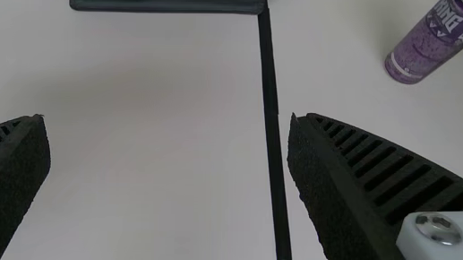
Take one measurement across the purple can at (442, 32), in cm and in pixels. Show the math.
Actual span ≈ 5.8 cm
Endpoints: (424, 15), (460, 50)
Apparent span = sqrt((460 - 424)^2 + (50 - 15)^2) = 50 px
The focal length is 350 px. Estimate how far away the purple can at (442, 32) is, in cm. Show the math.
Distance from the camera = focal length * actual span / apparent span = 350 * 5.8 / 50 = 40.6 cm
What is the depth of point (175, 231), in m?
0.409
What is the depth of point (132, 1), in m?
0.528
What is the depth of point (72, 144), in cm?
44.9
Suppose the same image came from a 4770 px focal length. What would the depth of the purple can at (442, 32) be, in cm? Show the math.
Distance from the camera = focal length * actual span / apparent span = 4770 * 5.8 / 50 = 553.3 cm
